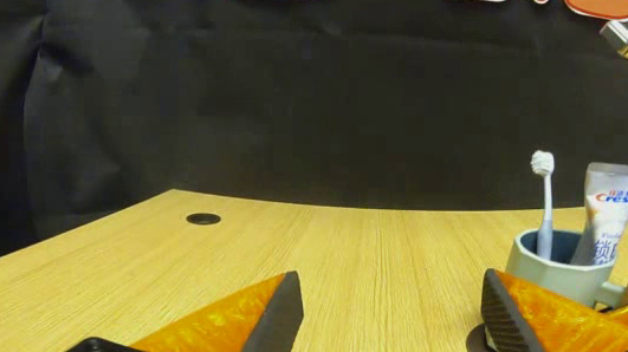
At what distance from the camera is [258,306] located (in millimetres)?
128

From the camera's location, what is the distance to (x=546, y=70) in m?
0.51

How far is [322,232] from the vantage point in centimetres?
59.6

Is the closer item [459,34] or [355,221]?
[459,34]

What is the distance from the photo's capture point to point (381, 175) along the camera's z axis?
0.63m

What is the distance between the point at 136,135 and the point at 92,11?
0.903 feet

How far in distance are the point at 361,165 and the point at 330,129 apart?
0.285 feet

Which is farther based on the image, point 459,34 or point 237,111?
point 237,111

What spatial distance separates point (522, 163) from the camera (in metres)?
0.58

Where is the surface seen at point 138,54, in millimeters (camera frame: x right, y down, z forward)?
(-332, -232, 610)

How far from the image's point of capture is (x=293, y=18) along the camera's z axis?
54.6cm

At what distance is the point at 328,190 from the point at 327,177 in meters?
0.03

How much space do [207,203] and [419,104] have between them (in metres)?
0.42

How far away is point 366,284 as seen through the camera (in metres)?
0.47

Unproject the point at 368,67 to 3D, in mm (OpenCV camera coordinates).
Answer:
(82, -190, 558)

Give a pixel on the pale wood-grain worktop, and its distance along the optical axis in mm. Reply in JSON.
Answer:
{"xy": [387, 272], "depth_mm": 489}

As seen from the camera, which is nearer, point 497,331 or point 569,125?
point 497,331

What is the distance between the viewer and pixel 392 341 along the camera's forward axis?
367 millimetres
